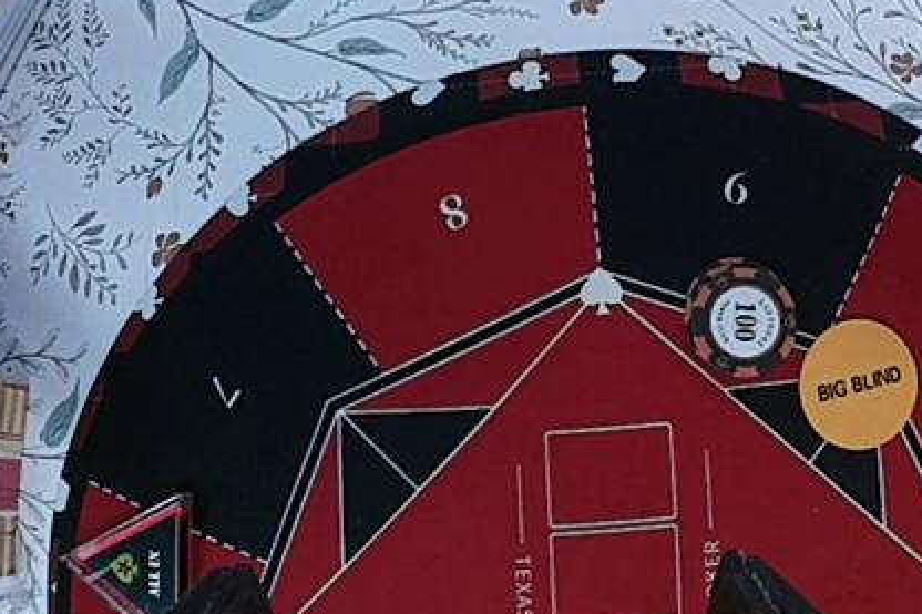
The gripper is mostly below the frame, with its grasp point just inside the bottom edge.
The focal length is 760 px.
claw tip to the black-rimmed poker chip at x=739, y=315 distance: 19.0 cm.
